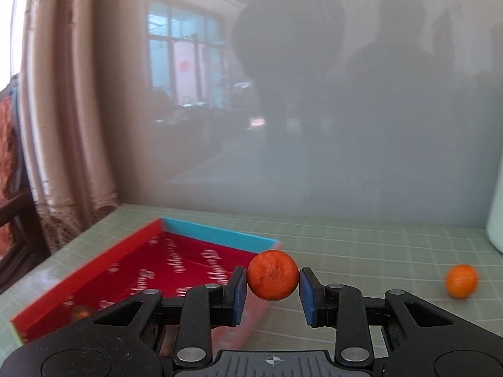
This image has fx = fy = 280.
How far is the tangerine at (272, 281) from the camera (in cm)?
13.2
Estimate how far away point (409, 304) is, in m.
0.085
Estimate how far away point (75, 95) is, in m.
0.448
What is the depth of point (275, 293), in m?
0.123
